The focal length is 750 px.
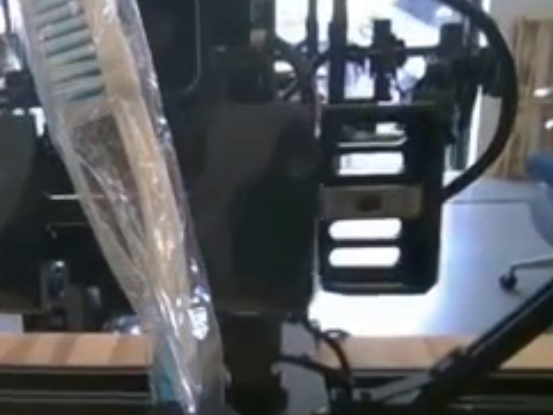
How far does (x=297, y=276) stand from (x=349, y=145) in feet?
0.16

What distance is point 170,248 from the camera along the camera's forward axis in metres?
0.11

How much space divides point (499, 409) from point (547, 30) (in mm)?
3743

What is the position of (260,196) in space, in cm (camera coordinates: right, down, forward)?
(-0.5, -0.3, 20.7)

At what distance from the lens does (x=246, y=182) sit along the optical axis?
0.679ft

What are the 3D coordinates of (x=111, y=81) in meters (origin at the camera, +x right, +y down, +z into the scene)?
(-0.026, -0.020, 0.116)

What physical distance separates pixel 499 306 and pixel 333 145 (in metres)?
2.91

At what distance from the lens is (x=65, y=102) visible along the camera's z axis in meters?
0.12

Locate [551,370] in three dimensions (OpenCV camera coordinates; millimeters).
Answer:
(227, 139, 669)

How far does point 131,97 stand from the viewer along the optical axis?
0.379 ft

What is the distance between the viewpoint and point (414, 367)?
690 millimetres

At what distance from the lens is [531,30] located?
4.04 meters

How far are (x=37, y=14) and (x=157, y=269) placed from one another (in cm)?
4.7

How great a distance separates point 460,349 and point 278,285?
43.0 centimetres

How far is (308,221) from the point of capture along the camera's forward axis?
0.21m

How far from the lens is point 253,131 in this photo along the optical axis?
0.21m

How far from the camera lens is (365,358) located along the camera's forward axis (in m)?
0.71

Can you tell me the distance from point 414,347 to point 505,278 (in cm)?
260.0
